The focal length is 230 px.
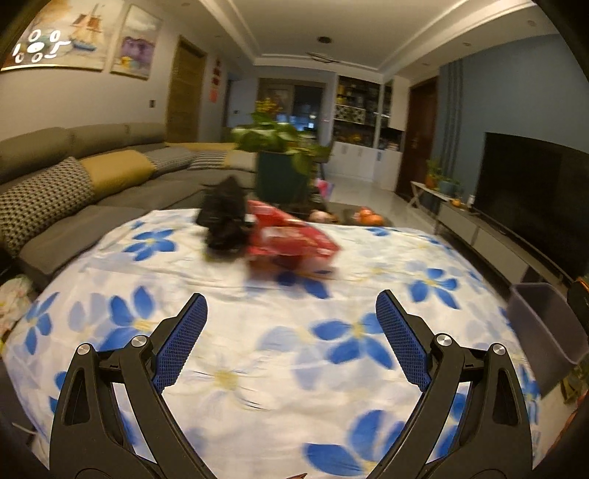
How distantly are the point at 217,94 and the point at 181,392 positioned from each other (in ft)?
14.79

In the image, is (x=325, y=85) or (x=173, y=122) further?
(x=325, y=85)

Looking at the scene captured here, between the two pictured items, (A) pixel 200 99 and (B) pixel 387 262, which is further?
(A) pixel 200 99

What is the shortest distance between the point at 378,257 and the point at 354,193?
326.3 centimetres

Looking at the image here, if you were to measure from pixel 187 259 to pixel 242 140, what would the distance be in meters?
0.39

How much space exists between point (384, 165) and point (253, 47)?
3.66 meters

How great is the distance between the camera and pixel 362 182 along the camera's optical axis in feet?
15.23

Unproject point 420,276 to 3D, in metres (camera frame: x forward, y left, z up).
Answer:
(0.305, -0.201, -0.065)

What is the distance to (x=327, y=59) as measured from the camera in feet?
9.49

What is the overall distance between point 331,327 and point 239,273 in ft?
0.45

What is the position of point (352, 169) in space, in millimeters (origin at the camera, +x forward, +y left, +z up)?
(4811, -1368, 1486)

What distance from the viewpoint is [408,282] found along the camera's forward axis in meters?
0.30

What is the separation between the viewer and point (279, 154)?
1.938ft

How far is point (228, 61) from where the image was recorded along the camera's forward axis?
3.42 metres

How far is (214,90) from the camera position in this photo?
3.29 metres

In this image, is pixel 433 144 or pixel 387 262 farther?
pixel 433 144

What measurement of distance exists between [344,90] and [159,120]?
154.57 inches

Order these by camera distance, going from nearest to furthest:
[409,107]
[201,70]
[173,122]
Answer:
[173,122], [201,70], [409,107]

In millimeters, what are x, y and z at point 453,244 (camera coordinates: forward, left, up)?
(1898, -1686, -99)

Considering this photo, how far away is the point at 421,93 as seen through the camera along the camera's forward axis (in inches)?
118.66

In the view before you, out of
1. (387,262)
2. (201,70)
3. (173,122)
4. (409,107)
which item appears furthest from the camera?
(409,107)

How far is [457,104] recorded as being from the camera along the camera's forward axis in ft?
6.60

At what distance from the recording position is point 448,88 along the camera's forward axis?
211.5 cm
